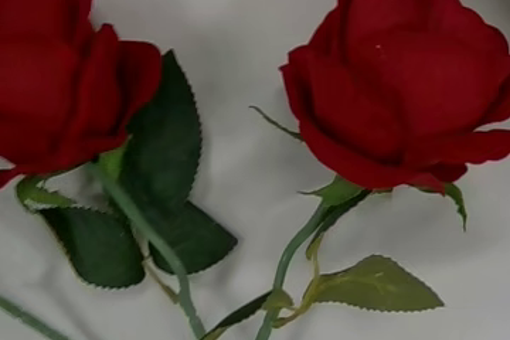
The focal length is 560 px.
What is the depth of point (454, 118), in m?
0.173
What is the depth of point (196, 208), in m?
0.255
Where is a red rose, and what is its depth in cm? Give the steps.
Pixel: (394, 77)
Edge pixels: (355, 181), (477, 16)
Size in pixels = √((477 − 355)² + (181 − 16)²) = 205 px
Physical size ≈ 6.3 cm
Depth = focal length × physical size ÷ size in pixels = 560 × 6.3 ÷ 205 = 17.2 cm
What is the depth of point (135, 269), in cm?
25.1
